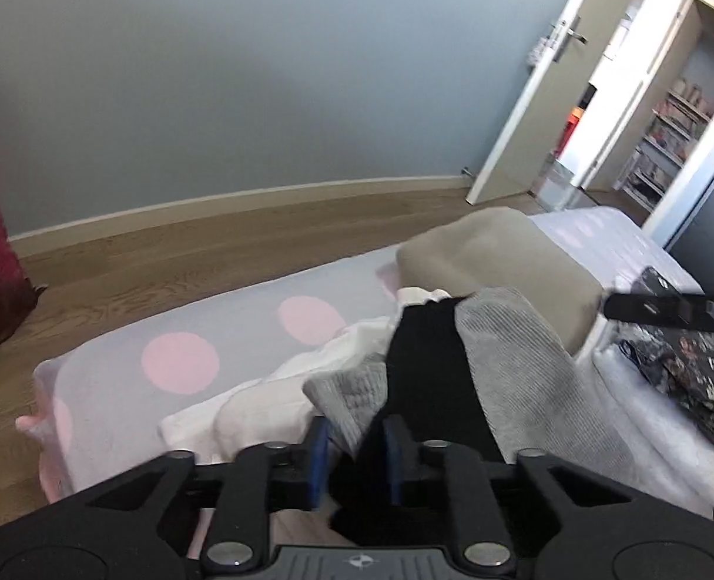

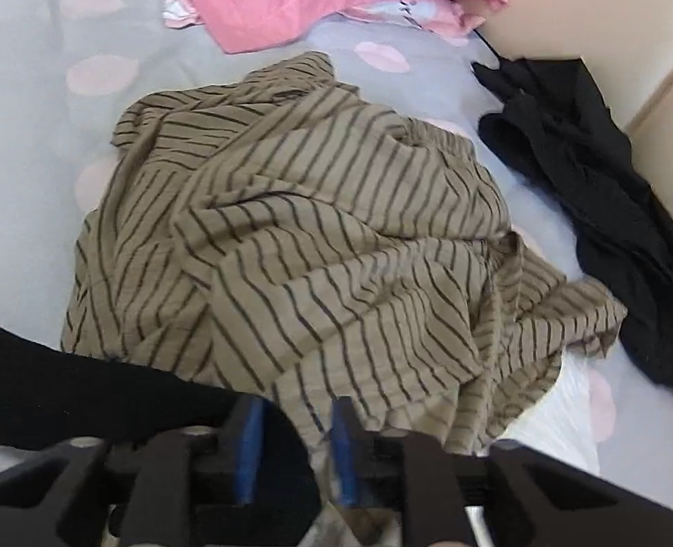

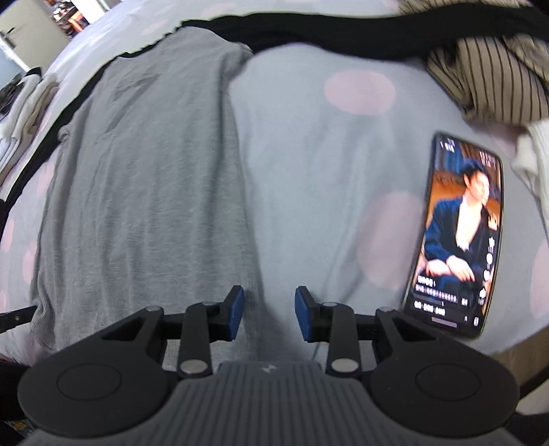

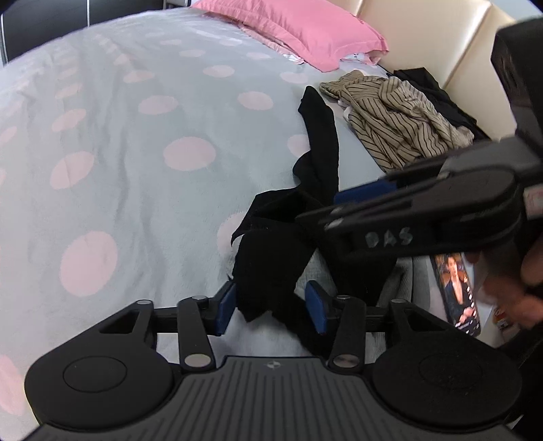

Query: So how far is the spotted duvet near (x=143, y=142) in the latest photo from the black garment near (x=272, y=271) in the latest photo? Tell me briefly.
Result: About 10.6 inches apart.
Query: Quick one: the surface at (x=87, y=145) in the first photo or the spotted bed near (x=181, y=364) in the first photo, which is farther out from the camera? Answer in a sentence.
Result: The surface at (x=87, y=145) in the first photo is the more distant one.
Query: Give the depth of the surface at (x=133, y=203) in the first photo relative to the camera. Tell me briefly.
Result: Depth: 45.2 inches.
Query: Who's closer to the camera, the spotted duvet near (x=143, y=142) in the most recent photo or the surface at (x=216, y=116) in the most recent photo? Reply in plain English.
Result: Going with the spotted duvet near (x=143, y=142) in the most recent photo.
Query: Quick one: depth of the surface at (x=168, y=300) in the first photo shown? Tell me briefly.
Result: Around 41.1 inches.
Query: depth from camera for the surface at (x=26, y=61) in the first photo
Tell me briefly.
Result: Somewhere near 26.1 inches.
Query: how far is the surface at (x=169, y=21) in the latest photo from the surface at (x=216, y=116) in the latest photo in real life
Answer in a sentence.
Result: My estimate is 33.2 inches.
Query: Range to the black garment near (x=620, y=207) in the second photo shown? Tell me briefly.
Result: Estimated at 19.1 inches.
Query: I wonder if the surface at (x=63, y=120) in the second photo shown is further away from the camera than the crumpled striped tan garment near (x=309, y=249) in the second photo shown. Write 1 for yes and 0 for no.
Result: 1
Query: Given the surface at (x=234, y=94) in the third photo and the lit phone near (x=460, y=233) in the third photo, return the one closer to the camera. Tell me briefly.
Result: Closer: the lit phone near (x=460, y=233) in the third photo
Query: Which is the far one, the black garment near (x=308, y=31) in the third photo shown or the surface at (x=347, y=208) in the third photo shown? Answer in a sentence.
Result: The black garment near (x=308, y=31) in the third photo shown is more distant.
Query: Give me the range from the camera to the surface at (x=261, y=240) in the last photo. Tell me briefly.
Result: 6.8 inches from the camera.
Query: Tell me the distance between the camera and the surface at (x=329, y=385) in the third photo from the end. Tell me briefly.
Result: Maybe 8.2 inches.
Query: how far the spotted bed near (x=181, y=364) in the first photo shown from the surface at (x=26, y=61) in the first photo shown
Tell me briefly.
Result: Looks like 34.0 inches.
